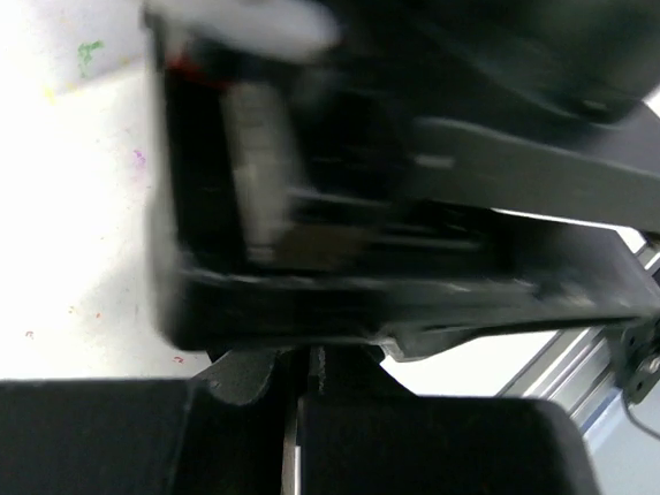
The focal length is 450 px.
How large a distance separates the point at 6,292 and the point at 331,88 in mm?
122

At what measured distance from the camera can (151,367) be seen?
5.63 inches

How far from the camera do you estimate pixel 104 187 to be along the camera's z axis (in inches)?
5.00

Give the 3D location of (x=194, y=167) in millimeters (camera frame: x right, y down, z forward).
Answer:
(-14, -8, 47)

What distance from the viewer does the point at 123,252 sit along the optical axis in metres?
0.133

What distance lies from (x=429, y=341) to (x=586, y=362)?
0.684 feet

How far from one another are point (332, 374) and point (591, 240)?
57 mm

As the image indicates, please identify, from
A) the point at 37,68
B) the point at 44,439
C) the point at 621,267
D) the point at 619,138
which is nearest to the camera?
the point at 44,439

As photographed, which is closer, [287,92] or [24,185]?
[287,92]

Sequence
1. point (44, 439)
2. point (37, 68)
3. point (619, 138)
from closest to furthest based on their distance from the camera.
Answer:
point (44, 439) < point (619, 138) < point (37, 68)

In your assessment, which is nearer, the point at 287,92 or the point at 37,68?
the point at 287,92

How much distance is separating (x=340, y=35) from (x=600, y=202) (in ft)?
0.143

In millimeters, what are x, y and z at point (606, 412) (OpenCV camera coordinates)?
(181, 108, 292)

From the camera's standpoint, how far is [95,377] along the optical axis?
0.451ft

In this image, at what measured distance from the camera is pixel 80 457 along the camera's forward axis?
3.0 cm

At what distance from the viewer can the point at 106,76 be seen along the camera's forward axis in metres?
0.123

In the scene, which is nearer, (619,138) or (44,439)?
(44,439)

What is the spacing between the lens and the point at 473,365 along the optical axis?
0.223 meters

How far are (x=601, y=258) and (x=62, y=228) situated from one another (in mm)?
132

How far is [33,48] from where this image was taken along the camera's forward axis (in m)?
0.113

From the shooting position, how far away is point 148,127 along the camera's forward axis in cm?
13.0

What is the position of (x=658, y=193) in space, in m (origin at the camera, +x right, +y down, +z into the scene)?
(0.048, -0.008, 0.065)

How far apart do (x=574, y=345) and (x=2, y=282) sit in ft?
0.911
